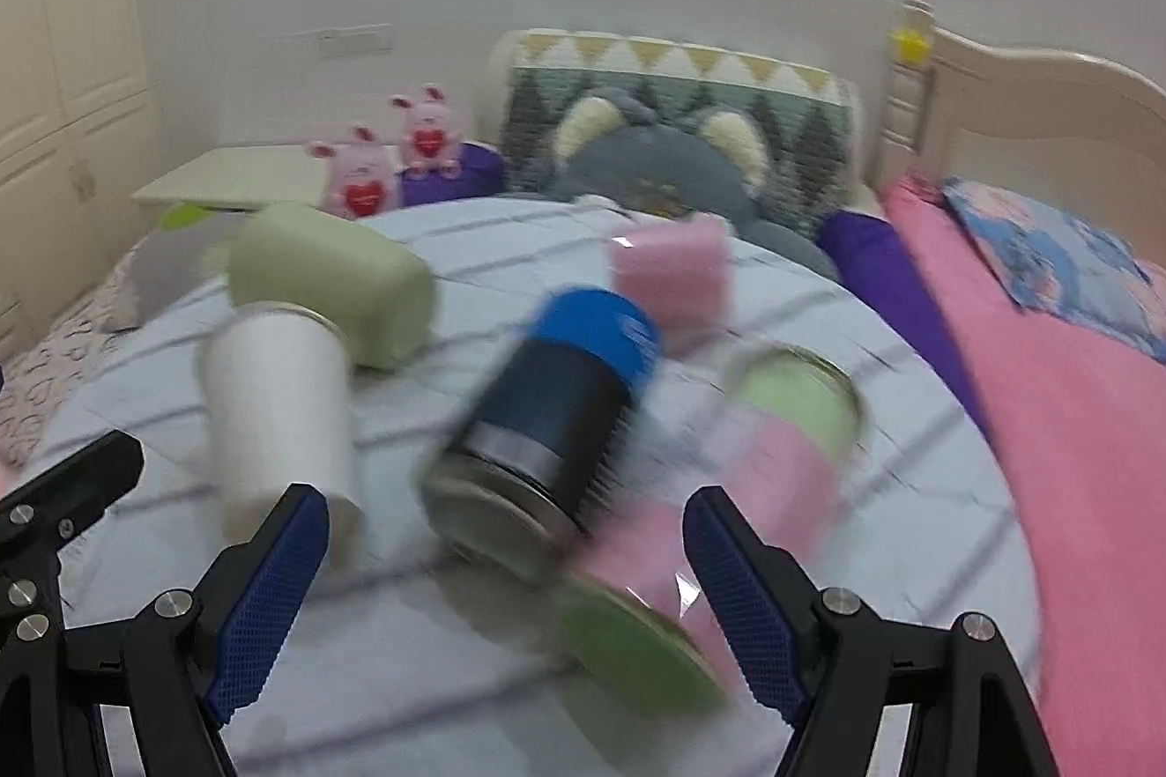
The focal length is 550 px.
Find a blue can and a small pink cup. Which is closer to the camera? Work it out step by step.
Blue can: pixel (515, 485), depth ~ 16.1 cm
Small pink cup: pixel (672, 267), depth ~ 27.6 cm
Comparison: 16.1 < 27.6
Closer: blue can
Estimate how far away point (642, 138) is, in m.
0.82
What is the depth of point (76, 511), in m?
0.10
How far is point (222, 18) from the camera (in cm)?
124.8
